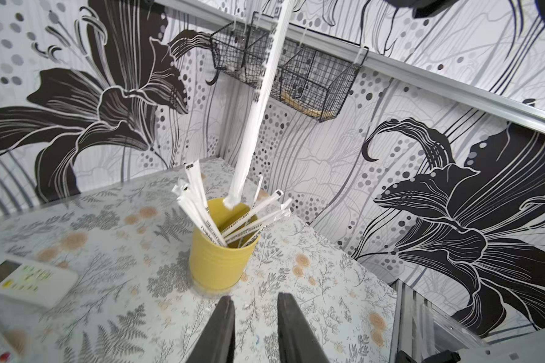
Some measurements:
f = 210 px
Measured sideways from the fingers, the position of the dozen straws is 77mm to the left.
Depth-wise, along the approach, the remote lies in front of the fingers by 162mm.
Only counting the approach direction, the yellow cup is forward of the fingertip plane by 182mm.
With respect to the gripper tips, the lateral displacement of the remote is 357mm to the left.
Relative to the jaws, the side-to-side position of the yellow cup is 59mm to the left.
